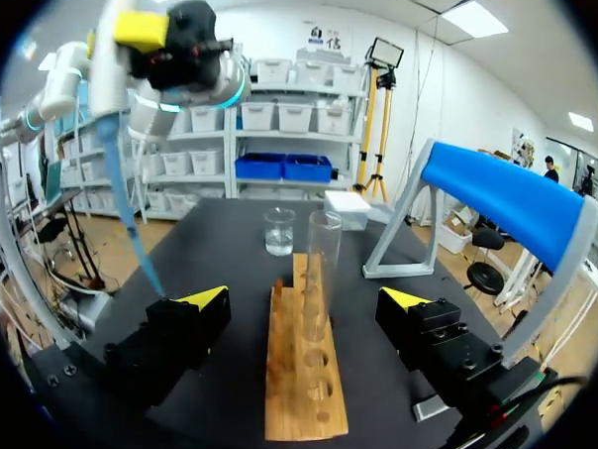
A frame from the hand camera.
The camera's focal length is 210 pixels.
The rack at pixel (304, 383) lies at roughly 0.13 m from the camera.
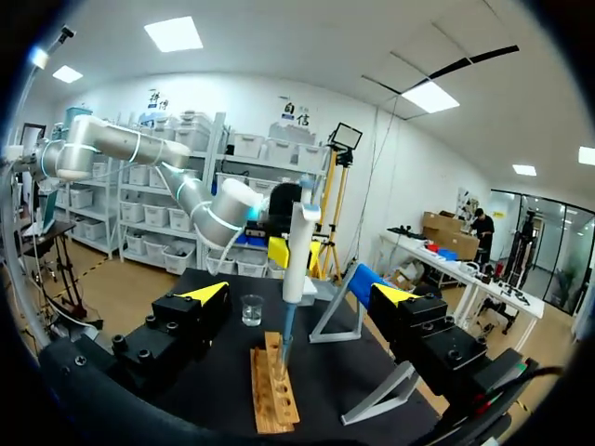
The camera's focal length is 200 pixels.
The surface at (391, 278) lies at roughly 2.25 m from the camera.
